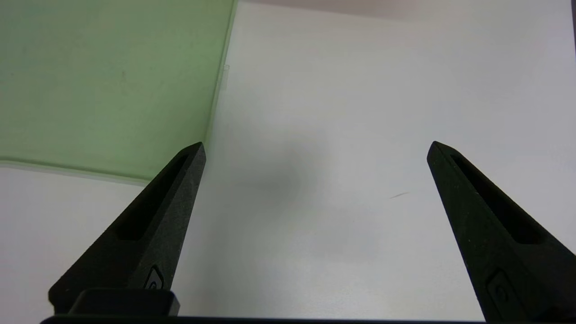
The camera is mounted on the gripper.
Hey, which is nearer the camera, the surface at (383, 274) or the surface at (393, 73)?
The surface at (383, 274)
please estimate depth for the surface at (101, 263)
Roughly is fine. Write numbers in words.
Sixty-eight millimetres
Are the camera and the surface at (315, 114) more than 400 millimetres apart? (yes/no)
No
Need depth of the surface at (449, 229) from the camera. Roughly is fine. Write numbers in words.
Two hundred ninety-one millimetres
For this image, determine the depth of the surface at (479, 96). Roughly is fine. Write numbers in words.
Three hundred twenty-six millimetres
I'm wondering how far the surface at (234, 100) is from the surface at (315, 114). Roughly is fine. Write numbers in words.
Eighty-eight millimetres
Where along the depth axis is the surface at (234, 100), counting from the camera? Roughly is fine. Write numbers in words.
Three hundred fourteen millimetres
